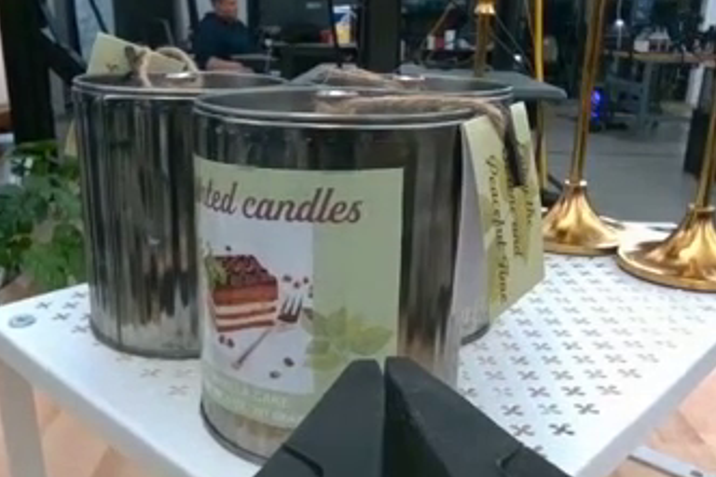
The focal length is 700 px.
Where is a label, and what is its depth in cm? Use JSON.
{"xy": [303, 229], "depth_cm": 15.6}
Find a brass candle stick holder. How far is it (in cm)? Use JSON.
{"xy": [691, 262], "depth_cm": 31.5}
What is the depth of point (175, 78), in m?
0.247
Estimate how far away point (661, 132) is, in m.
5.784
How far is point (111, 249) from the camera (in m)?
0.232
